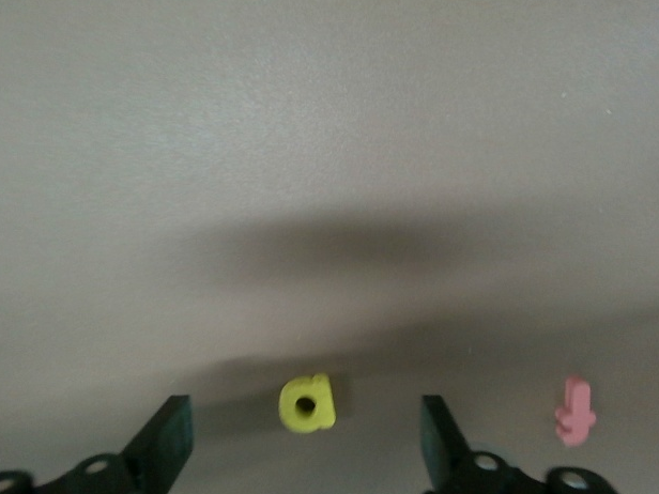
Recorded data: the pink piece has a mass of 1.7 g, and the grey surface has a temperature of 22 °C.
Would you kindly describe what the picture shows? A yellow piece shaped like a letter lies between two dark gripper fingers on a plain grey surface, with a small pink piece to the right and soft shadows across the surface.
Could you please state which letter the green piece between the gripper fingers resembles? That piece is yellow, not green; it resembles an "a".
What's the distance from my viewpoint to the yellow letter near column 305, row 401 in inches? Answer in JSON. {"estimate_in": 7.8}
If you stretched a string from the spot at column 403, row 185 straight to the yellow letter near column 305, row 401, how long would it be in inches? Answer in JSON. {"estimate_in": 4.4}
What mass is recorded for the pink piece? 1.7 g
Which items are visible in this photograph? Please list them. Yellow letter, pink piece, two dark gripper fingers, grey surface.
